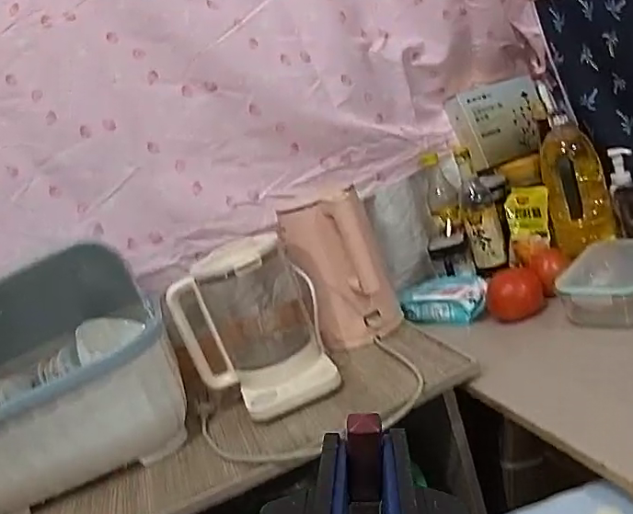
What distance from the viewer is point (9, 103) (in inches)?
32.97

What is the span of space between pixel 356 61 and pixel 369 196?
26.3cm

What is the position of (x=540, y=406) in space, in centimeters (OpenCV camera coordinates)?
(26.1, 17.3, 61.4)

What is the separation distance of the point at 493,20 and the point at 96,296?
934mm

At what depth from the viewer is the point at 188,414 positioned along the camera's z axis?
2.766ft

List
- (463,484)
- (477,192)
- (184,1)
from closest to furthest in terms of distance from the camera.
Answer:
(463,484) < (184,1) < (477,192)

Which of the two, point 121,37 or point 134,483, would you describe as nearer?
point 134,483

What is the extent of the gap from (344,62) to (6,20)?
24.30 inches

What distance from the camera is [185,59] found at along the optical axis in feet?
3.023

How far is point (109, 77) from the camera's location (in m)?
0.884

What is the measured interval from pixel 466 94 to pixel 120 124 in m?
0.688

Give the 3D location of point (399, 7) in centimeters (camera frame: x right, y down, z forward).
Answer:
(15.5, -49.7, 104.9)

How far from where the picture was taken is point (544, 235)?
3.098 ft

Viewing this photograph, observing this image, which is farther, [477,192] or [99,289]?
[477,192]

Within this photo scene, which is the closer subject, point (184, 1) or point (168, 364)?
point (168, 364)

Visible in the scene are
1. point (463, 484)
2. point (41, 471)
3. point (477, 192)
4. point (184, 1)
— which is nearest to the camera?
point (41, 471)

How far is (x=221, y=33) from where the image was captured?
0.935 m

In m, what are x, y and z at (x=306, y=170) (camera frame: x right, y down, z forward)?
(-0.019, -0.158, 1.037)

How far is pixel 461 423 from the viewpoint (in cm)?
78.8

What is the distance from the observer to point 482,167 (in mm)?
1109

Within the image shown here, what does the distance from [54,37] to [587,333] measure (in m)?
0.953

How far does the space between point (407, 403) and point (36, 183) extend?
2.262 ft

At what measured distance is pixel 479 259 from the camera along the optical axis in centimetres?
103.2
